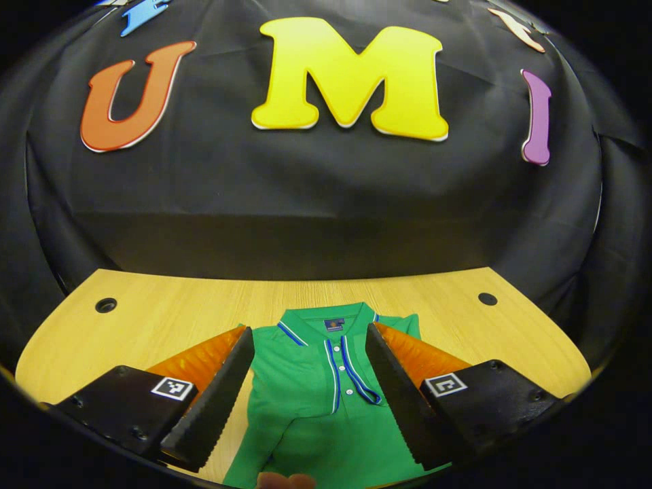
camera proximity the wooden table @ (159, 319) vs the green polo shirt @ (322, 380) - The green polo shirt.
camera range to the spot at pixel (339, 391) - 8 in.
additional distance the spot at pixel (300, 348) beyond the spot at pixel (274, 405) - 4 in.
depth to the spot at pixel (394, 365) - 3 in.
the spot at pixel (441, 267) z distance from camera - 18 in.
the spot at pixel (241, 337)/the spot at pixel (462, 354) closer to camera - The spot at pixel (241, 337).
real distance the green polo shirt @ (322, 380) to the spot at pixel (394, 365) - 8 in.
